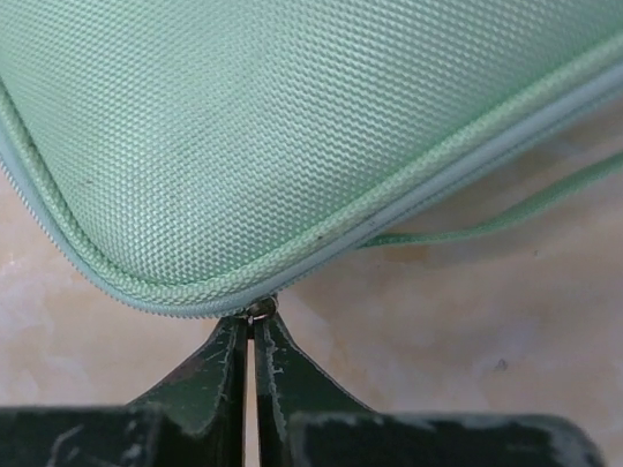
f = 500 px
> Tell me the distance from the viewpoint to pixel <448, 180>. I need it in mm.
107mm.
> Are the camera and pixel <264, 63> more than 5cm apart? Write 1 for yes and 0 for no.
1
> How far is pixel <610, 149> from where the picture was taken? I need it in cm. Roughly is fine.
19cm.
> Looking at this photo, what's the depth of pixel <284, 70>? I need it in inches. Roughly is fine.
4in.
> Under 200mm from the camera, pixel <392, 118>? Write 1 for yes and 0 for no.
1
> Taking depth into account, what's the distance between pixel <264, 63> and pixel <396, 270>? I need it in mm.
114mm.
